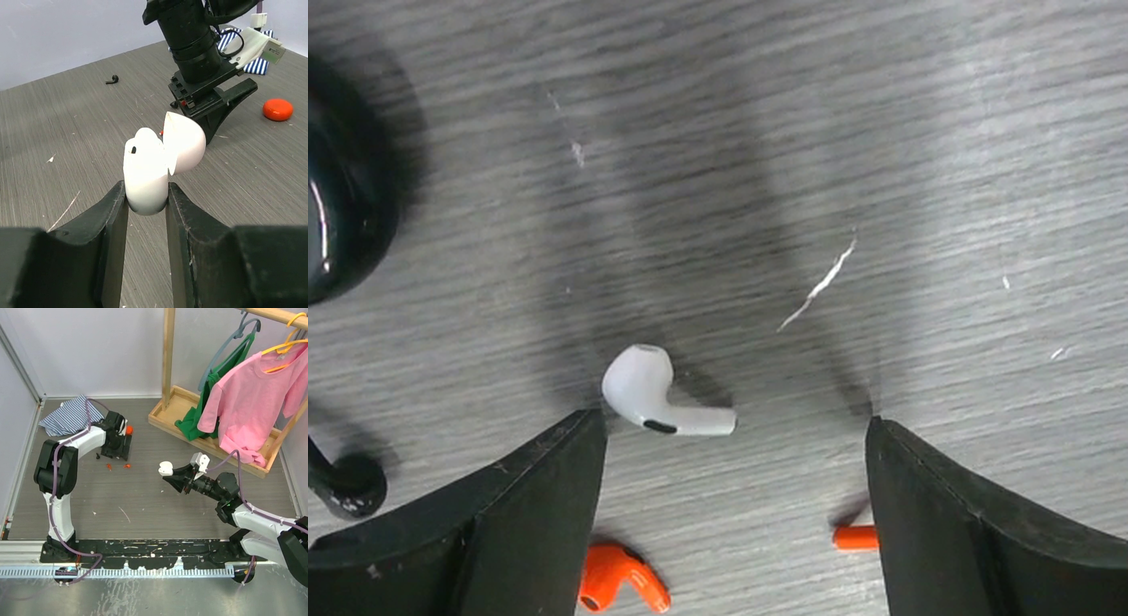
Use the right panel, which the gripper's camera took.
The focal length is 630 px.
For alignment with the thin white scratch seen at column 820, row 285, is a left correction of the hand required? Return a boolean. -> False
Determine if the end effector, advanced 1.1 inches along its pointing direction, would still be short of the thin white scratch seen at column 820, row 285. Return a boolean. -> False
